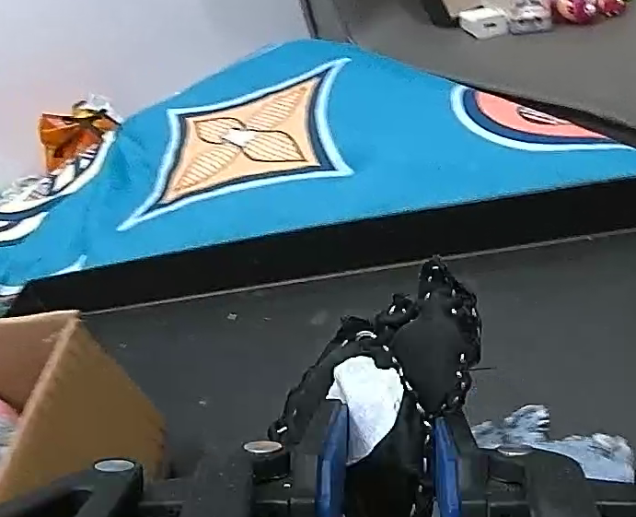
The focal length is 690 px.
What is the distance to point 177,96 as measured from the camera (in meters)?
0.67

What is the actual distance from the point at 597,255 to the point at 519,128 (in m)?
0.14

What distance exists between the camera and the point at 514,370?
288 millimetres

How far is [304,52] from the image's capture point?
0.65 metres

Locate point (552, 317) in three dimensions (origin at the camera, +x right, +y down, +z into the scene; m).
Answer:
(0.107, 0.027, 0.302)

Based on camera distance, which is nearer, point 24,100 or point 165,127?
point 165,127

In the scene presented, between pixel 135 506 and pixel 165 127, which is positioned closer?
pixel 135 506

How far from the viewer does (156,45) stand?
1530 mm

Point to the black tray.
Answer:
(589, 321)

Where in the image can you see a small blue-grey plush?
[595,454]

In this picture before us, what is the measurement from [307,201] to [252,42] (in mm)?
1302

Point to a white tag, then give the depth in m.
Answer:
(369, 405), 0.124 m

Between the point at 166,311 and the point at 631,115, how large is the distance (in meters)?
0.34

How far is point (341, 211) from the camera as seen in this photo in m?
0.43

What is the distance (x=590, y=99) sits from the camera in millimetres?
485

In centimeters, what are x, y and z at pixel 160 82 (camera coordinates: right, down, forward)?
(-38.0, -41.5, 157.3)

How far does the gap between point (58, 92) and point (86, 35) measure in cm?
14.5

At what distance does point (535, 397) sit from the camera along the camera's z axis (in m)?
0.27

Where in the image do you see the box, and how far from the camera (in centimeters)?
(76,413), 24.2 centimeters

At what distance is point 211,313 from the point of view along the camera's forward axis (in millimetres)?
389

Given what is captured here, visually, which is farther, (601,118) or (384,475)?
(601,118)
